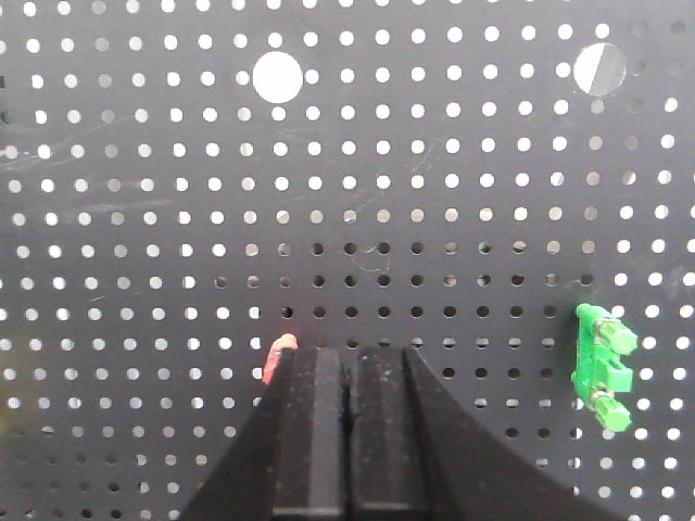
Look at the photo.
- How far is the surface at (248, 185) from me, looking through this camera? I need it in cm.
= 25.6
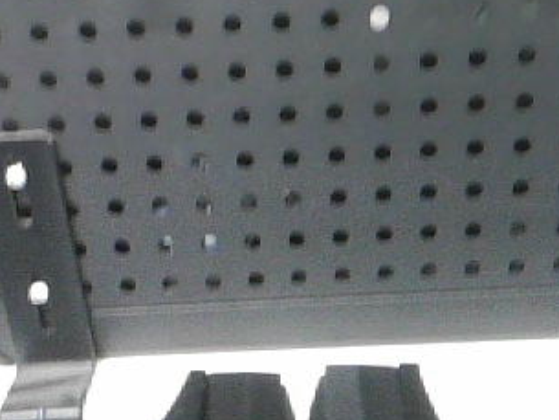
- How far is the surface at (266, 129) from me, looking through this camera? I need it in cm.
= 30.3
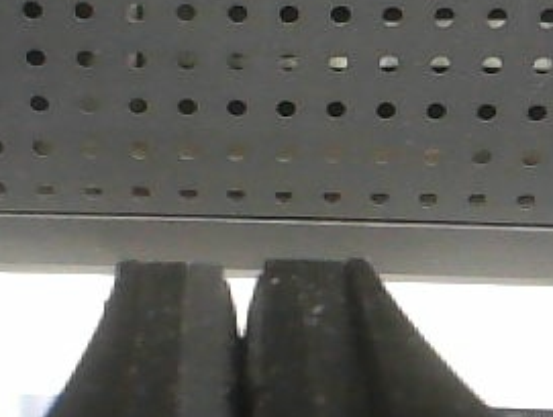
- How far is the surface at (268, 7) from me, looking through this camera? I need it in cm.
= 30.4
